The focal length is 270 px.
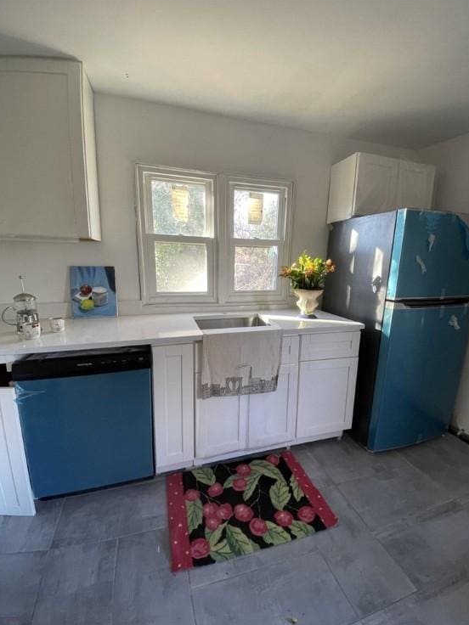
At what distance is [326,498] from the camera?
1.59m

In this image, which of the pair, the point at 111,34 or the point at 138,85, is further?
the point at 138,85

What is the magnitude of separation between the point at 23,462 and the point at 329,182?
9.66ft

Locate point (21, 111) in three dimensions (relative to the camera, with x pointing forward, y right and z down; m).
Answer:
(1.50, -1.19, -1.12)

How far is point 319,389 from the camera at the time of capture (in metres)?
1.92

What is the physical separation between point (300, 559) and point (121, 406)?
1184 mm

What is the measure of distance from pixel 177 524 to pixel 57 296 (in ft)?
5.46

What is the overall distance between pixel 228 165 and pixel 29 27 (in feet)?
4.20

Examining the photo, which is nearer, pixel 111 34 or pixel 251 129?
pixel 111 34

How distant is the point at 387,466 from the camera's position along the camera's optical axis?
185 cm

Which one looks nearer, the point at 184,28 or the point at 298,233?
the point at 184,28

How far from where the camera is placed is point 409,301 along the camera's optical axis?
1.77 metres

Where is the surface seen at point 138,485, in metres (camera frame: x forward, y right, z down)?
(1.67, -0.60, 1.09)

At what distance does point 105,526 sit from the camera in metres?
1.41

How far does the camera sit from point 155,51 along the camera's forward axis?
1.40m

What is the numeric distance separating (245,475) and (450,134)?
3107 mm

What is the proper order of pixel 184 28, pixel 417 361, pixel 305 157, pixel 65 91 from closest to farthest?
1. pixel 184 28
2. pixel 65 91
3. pixel 417 361
4. pixel 305 157

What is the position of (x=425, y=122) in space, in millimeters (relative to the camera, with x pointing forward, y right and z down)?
(2028, 1465, -1457)

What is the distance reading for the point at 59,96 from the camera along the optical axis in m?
1.52

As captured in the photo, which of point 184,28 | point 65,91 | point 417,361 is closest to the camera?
point 184,28

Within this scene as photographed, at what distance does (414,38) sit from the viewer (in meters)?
1.26

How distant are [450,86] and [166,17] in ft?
5.47

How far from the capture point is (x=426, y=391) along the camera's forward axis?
6.48 ft
